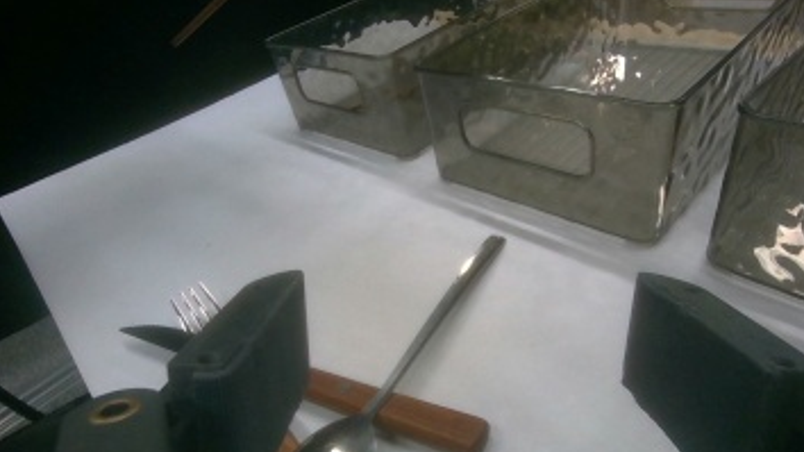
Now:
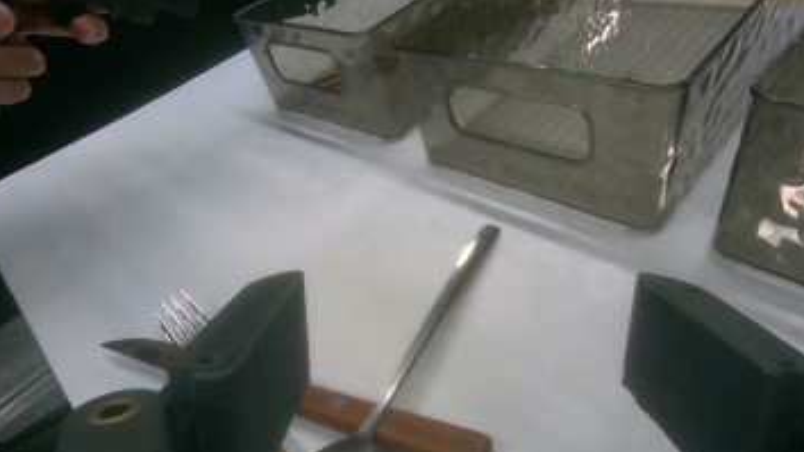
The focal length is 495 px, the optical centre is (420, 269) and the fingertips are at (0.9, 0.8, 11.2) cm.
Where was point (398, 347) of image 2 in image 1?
[402, 341]
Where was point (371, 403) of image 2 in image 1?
[374, 387]
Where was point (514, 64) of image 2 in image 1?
[523, 85]
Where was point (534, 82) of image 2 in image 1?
[541, 102]
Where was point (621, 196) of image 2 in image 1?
[621, 211]
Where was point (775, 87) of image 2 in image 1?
[763, 108]
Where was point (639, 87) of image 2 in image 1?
[638, 105]
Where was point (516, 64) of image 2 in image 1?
[525, 85]
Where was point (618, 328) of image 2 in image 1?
[617, 330]
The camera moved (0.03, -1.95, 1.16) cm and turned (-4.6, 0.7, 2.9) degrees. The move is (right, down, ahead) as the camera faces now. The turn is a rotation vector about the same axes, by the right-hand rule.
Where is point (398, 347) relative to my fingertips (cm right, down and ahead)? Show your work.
Match in image 1: (402, 341)
Lens distortion: small
With the camera's turn undone = (402, 341) rotated by (4.6, -0.7, -2.9) degrees = (399, 302)
Disparity in y = 302 - 347 = -45 px
Pixels from centre = 302 - 269 = 33 px
Depth = (focal length * move down - pixels from centre * move ahead) / disparity = (495 * (-1.95) - 33 * 1.16) / (-45) = (-965.25 - 38.28) / (-45) = -1003.53 / (-45) = 22.3 cm
Right of the camera = (x - centre x) * depth / focal length = (398 - 420) * 22.3 / 495 = -1.0 cm
Down from the camera = (y - centre y) * depth / focal length = (347 - 269) * 22.3 / 495 = 3.5 cm
From the fingertips = (right, down, depth) - fingertips = (-1.0, 3.5, 22.3) - (0.9, 0.8, 11.2) = (-1.9, 2.7, 11.1) cm
Would the fingertips close on that exact spot? no
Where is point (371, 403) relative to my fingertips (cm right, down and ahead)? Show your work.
Match in image 1: (374, 387)
Lens distortion: small
With the camera's turn undone = (374, 387) rotated by (4.6, -0.7, -2.9) degrees = (374, 348)
Disparity in y = 348 - 403 = -55 px
Pixels from centre = 348 - 269 = 79 px
Depth = (focal length * move down - pixels from centre * move ahead) / disparity = (495 * (-1.95) - 79 * 1.16) / (-55) = (-965.25 - 91.64) / (-55) = -1056.89 / (-55) = 19.2 cm
Right of the camera = (x - centre x) * depth / focal length = (371 - 420) * 19.2 / 495 = -1.9 cm
Down from the camera = (y - centre y) * depth / focal length = (403 - 269) * 19.2 / 495 = 5.2 cm
From the fingertips = (right, down, depth) - fingertips = (-1.9, 5.2, 19.2) - (0.9, 0.8, 11.2) = (-2.8, 4.4, 8.0) cm
Would the fingertips close on that exact spot? no
